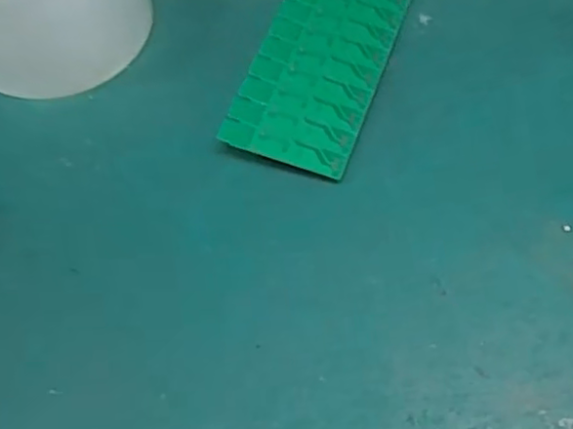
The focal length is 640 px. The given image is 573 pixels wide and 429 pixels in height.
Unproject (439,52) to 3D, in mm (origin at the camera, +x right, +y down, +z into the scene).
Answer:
(84, -86, 351)

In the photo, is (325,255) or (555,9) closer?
(325,255)

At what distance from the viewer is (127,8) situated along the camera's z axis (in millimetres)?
376

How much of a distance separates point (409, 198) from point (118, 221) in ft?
0.46

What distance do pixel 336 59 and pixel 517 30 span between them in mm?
101

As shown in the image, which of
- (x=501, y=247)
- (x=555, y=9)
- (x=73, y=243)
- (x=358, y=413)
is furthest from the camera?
(x=555, y=9)

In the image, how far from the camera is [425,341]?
269 mm

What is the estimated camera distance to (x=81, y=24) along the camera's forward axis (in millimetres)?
364

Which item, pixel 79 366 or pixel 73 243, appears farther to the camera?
pixel 73 243

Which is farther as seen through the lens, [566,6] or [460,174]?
[566,6]

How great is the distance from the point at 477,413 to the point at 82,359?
0.567 feet

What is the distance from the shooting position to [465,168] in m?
0.31

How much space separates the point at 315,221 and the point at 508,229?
9.1 centimetres

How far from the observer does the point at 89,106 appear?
373 mm

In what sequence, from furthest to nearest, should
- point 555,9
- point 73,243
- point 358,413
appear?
point 555,9 > point 73,243 > point 358,413

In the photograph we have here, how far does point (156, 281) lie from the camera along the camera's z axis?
0.31m

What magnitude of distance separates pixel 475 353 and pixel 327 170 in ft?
0.38

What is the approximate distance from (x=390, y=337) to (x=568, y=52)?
0.19 meters

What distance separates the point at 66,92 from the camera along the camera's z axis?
378 millimetres

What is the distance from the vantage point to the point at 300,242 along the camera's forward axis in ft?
0.99

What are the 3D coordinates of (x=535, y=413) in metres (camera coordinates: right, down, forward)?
(0.103, 0.083, 0.248)

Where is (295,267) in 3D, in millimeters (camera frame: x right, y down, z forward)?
(5, 25, 297)

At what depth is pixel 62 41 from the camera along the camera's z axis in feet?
1.19
